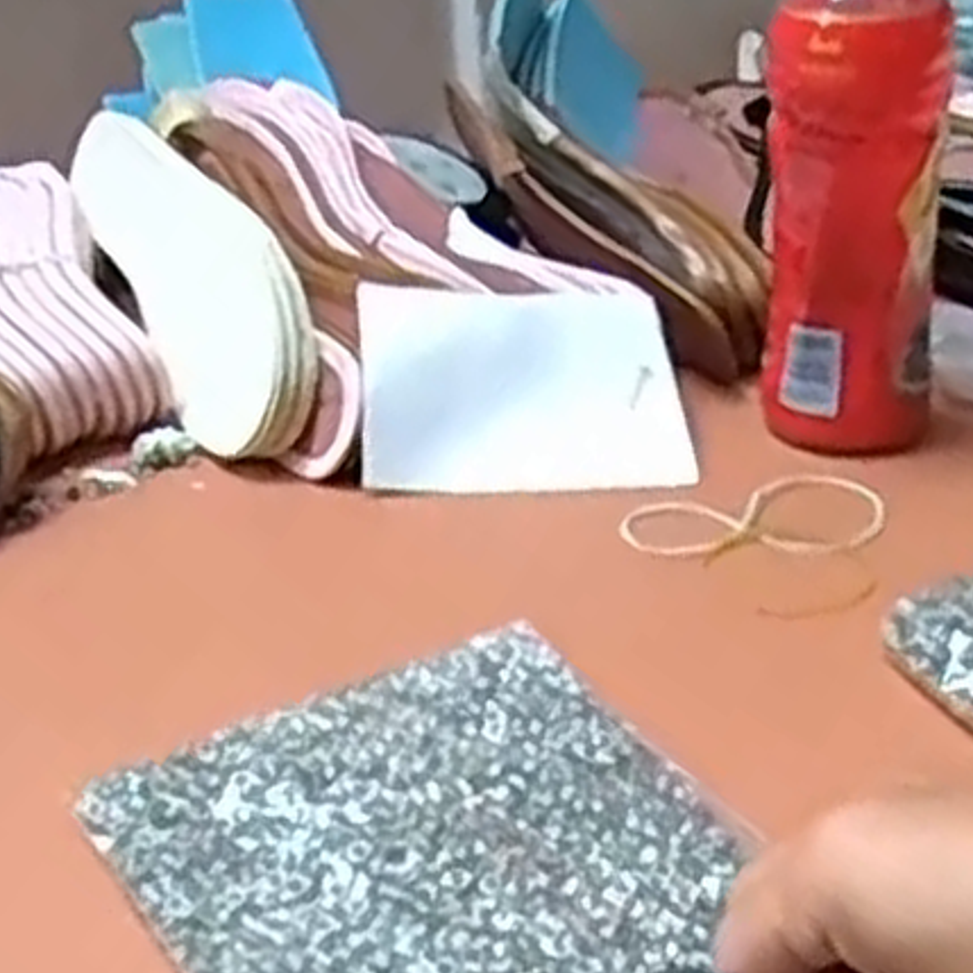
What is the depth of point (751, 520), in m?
0.607
